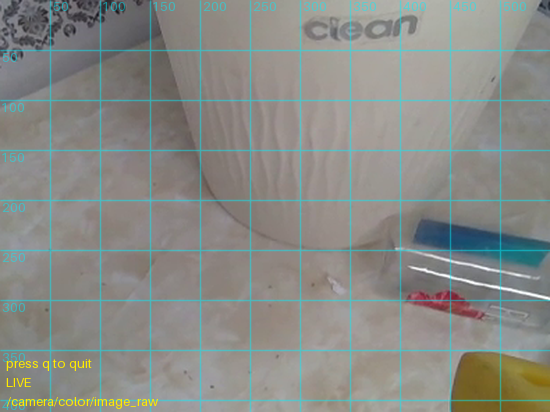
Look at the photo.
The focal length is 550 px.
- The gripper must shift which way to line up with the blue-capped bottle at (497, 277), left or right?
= right
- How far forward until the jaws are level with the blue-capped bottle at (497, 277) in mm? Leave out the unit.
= 226
